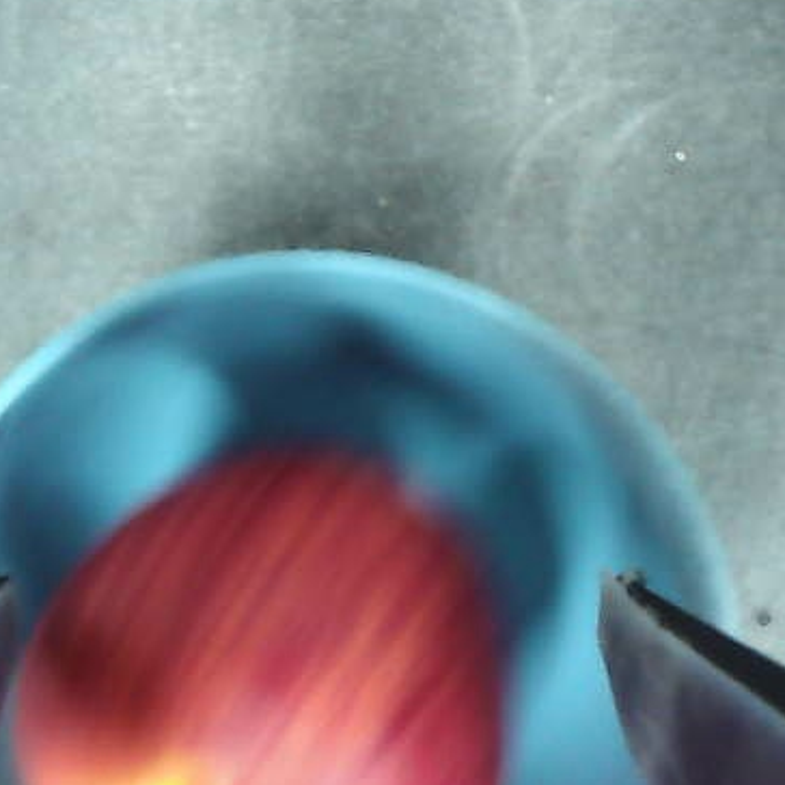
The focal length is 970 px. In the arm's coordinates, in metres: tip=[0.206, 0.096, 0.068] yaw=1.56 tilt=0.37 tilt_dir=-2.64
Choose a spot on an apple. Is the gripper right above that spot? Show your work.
Apple: at (257, 689)
Going straight down, the gripper lands at: (318, 600)
Offset right in the picture ≈ -0.007 m
Offset up in the picture ≈ -0.011 m
Picture right, in the arm's axes = (cos(yaw), sin(yaw)) = (cos(1.56), sin(1.56)) = (0.011, 1.000)
Picture up, in the arm's axes = (-sin(yaw), cos(yaw)) = (-1.000, 0.011)
Move = offset right × picture right + offset up × picture up = -0.007 × (0.011, 1.000) + (-0.011) × (-1.000, 0.011) = (0.011, -0.007) m
New position = tip + move = (0.206, 0.096) + (0.011, -0.007) = (0.217, 0.089) m
Distance to move = √(0.011² + (-0.007)²) = 0.013 m
Lined up (within 0.02 m)? 0.013 < 0.02, so yes
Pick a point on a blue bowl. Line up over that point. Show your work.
Blue bowl: at (594, 479)
Going straight down, the gripper lands at: (318, 600)
Offset right in the picture ≈ 0.040 m
Offset up in the picture ≈ 0.014 m
Picture right, in the arm's axes = (cos(yaw), sin(yaw)) = (cos(1.56), sin(1.56)) = (0.011, 1.000)
Picture up, in the arm's axes = (-sin(yaw), cos(yaw)) = (-1.000, 0.011)
Move = offset right × picture right + offset up × picture up = 0.040 × (0.011, 1.000) + 0.014 × (-1.000, 0.011) = (-0.014, 0.040) m
New position = tip + move = (0.206, 0.096) + (-0.014, 0.040) = (0.192, 0.136) m
Distance to move = √((-0.014)² + 0.040²) = 0.042 m
Lined up before moving (within 0.02 m)? 0.042 ≥ 0.02, so no
